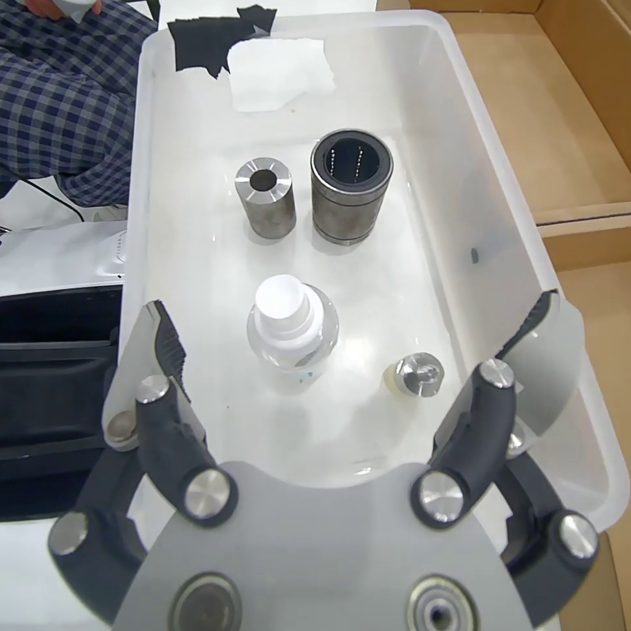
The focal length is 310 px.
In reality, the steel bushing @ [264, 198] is 3.5 centimeters wide.
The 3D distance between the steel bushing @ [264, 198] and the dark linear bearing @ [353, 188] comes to 6.0 centimeters.
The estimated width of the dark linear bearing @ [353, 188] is 4.7 centimeters.
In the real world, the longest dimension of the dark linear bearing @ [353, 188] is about 8.0 centimeters.
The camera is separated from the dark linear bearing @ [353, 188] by 18.4 centimeters.
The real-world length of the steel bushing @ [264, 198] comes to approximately 6.1 centimeters.
